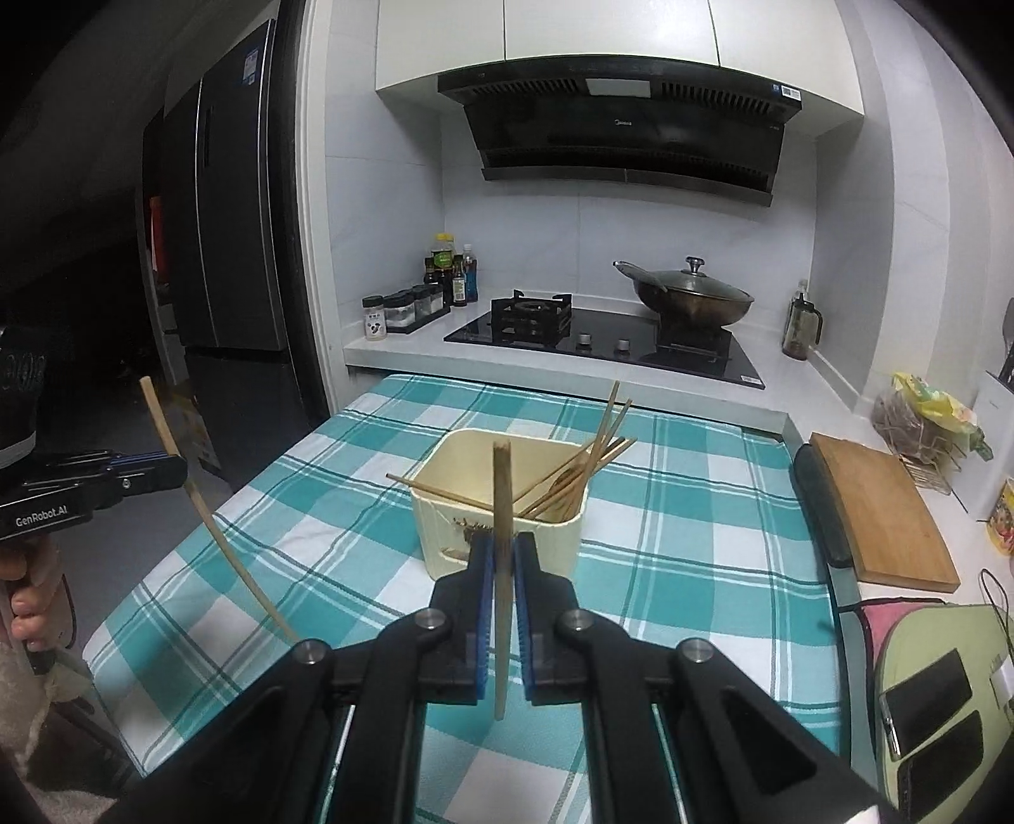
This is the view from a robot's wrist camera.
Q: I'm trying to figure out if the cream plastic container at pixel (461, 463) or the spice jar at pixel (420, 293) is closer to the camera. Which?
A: the cream plastic container
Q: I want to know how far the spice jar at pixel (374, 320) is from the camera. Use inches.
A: about 36.6 in
